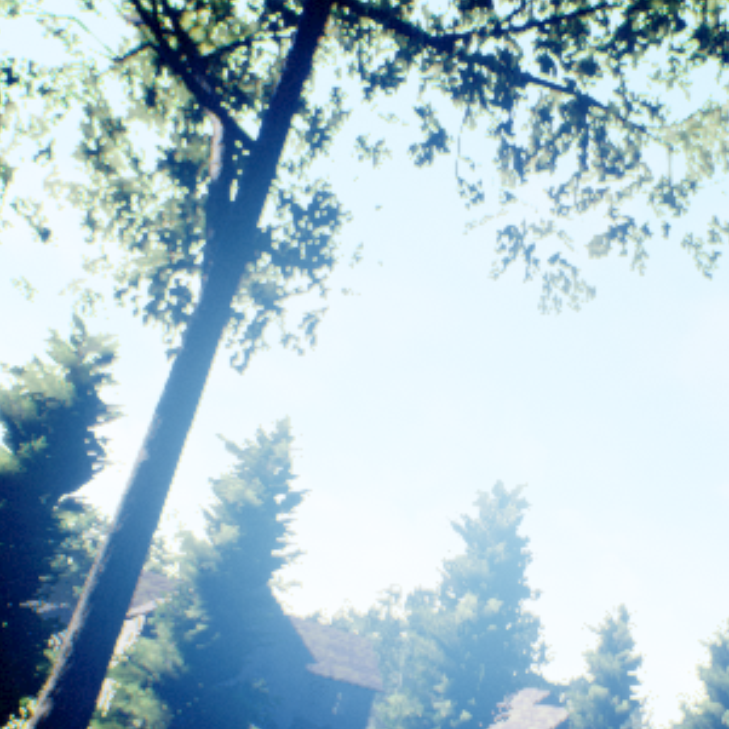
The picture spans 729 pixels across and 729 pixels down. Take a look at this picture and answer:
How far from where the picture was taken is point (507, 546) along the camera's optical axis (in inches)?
1174

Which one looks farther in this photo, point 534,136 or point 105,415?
point 105,415

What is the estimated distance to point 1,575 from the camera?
21025 millimetres

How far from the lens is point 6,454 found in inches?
844

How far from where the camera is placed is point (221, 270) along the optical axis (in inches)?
483

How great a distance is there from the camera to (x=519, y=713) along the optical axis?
48.8 m

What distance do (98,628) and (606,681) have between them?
26.3m

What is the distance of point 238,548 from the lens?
25.0 m

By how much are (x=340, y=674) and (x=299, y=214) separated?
2063 inches

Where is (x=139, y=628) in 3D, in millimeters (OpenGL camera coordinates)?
(-12522, -15419, -45702)

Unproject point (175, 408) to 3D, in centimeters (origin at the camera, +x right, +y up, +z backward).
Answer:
(-253, -72, -1162)

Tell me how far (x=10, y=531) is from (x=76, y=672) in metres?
13.2

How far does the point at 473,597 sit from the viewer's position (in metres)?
27.5

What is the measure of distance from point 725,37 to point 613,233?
3751mm

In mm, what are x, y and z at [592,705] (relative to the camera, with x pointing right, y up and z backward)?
(9497, -14342, -29644)

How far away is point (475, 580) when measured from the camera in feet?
94.1

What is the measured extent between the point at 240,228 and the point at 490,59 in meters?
4.41

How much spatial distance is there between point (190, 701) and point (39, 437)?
8894mm

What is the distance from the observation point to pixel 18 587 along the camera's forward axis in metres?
21.8
